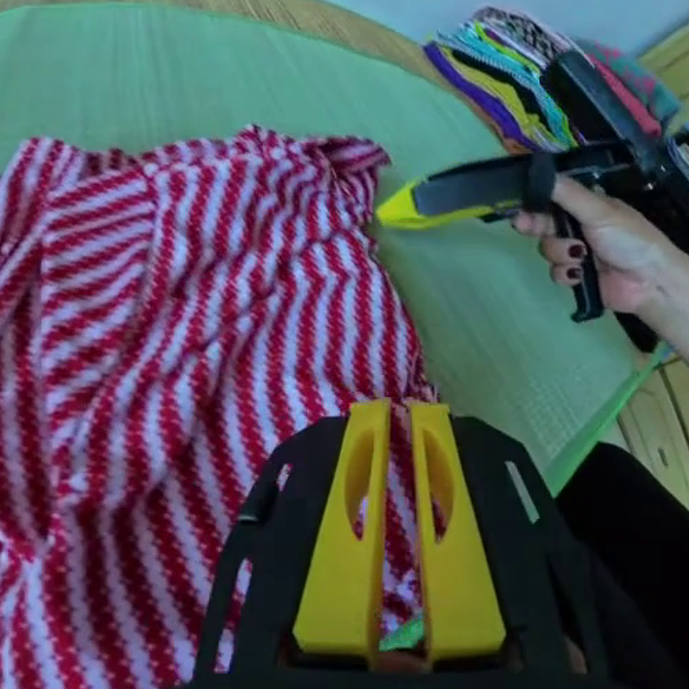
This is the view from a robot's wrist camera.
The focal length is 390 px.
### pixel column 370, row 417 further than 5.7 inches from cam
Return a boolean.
False

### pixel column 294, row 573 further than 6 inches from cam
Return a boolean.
False

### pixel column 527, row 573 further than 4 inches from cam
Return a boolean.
False

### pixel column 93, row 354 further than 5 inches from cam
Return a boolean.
True

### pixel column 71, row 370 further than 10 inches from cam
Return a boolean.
False

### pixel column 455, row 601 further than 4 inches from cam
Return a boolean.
False

